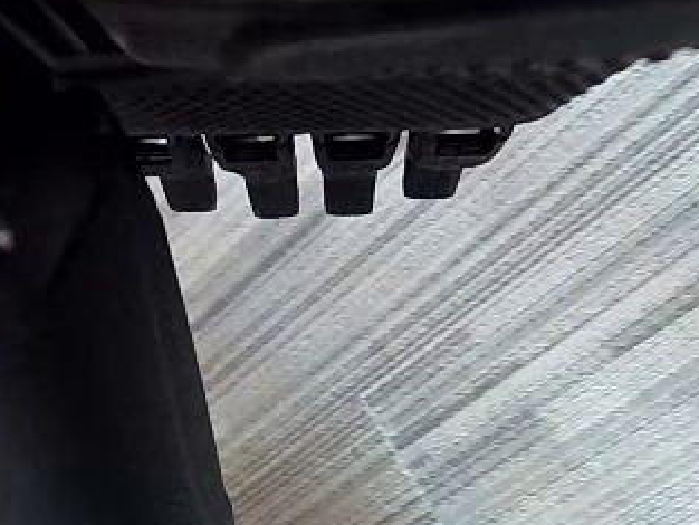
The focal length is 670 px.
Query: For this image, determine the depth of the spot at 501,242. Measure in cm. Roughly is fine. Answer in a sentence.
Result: The spot at 501,242 appears at a camera distance of 62cm.
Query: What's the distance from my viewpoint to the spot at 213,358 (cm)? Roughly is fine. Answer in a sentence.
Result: The depth of the spot at 213,358 is 70cm.
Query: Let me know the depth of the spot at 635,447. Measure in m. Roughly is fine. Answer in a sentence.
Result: The spot at 635,447 appears at a camera distance of 0.54m.
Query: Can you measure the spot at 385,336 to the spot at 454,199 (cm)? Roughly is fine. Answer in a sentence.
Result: The distance separating the spot at 385,336 and the spot at 454,199 is roughly 14cm.
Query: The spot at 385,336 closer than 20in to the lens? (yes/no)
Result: No.
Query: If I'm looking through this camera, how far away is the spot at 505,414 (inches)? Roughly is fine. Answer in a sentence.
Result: From the viewpoint of this photo, the spot at 505,414 is 23in away.
